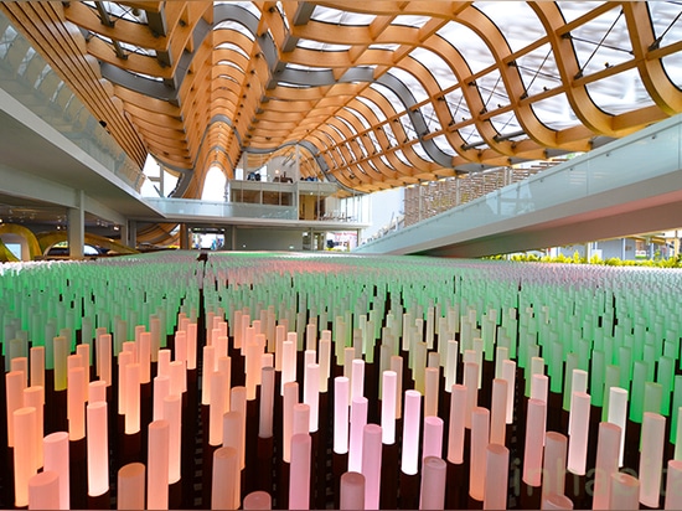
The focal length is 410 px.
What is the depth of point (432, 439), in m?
1.166
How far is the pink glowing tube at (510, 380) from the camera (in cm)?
170.0
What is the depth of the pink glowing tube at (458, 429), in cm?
129.5
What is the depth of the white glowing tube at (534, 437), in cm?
122.9
